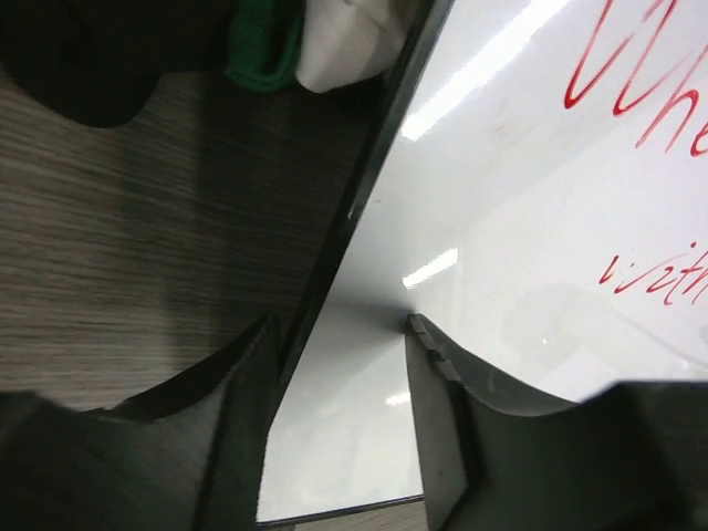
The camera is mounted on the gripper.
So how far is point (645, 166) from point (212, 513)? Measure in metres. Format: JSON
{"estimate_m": 0.150}
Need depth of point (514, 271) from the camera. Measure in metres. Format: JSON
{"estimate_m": 0.143}
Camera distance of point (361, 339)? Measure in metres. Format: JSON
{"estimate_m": 0.138}
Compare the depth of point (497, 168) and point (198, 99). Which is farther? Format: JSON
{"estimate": "point (198, 99)"}
